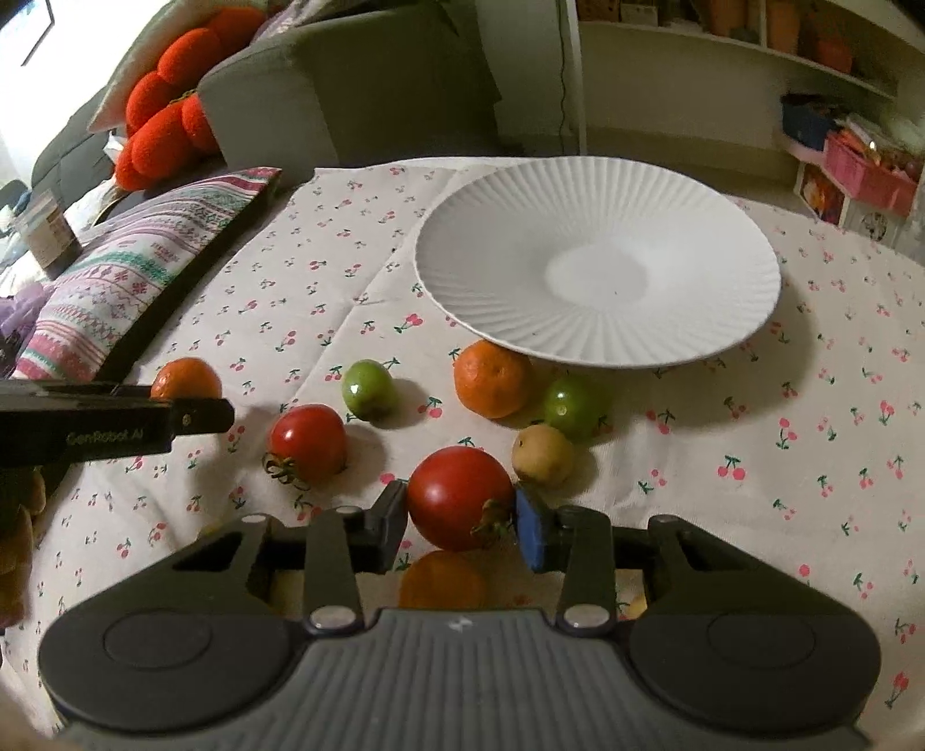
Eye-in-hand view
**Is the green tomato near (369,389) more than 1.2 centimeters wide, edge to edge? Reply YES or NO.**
YES

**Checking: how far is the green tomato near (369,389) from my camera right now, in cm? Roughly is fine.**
about 21 centimeters

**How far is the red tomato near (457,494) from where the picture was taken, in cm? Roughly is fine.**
about 13 centimeters

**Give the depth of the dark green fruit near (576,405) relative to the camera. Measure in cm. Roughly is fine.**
about 18 centimeters

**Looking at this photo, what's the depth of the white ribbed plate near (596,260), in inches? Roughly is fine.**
about 10 inches

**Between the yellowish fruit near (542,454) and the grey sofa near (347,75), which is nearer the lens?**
the yellowish fruit

